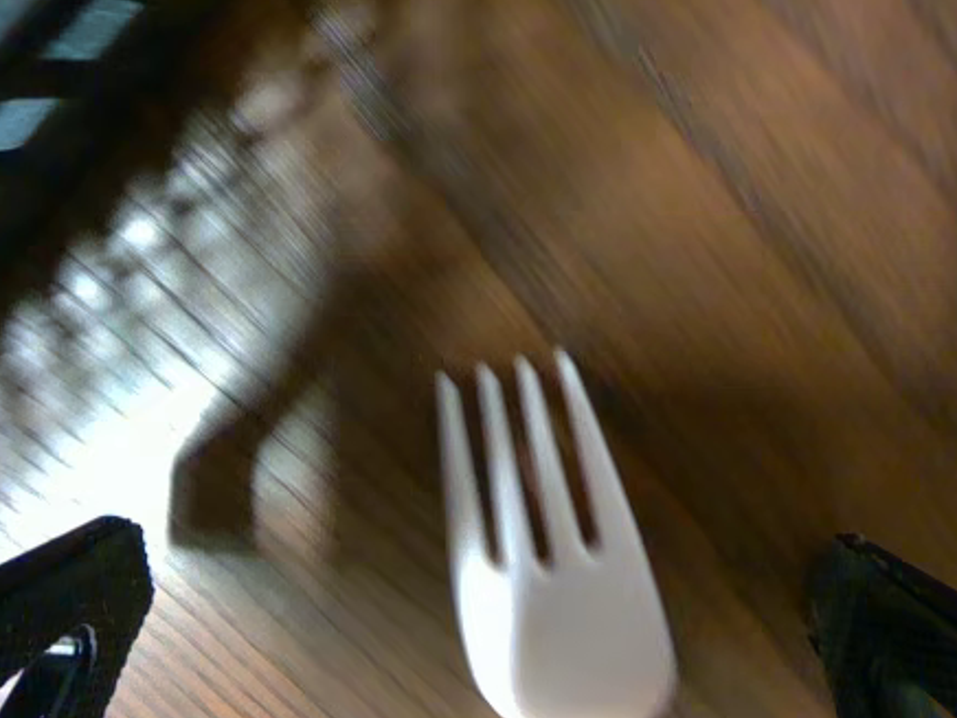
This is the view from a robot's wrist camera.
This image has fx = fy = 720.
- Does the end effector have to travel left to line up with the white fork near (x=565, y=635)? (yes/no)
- no
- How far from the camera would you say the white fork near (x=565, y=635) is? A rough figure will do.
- Somewhere near 10 cm.
